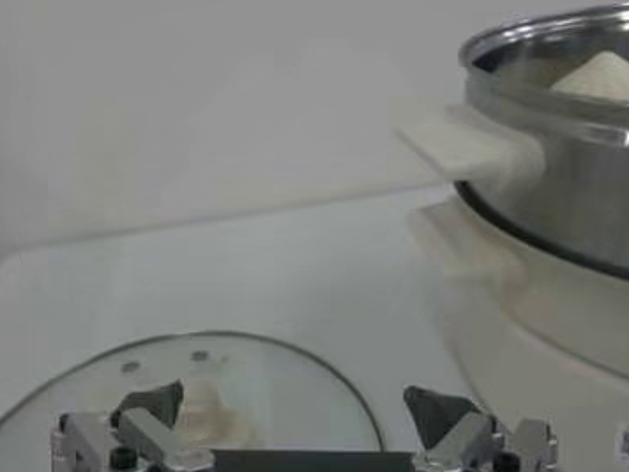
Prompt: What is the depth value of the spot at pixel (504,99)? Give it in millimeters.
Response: 281 mm

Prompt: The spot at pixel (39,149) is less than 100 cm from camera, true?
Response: Yes

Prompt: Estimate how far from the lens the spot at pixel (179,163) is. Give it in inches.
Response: 25.6 in

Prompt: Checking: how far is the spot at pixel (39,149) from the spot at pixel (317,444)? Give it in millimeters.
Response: 452 mm

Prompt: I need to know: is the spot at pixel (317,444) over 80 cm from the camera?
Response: No

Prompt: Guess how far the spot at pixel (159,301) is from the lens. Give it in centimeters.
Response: 53.6 cm

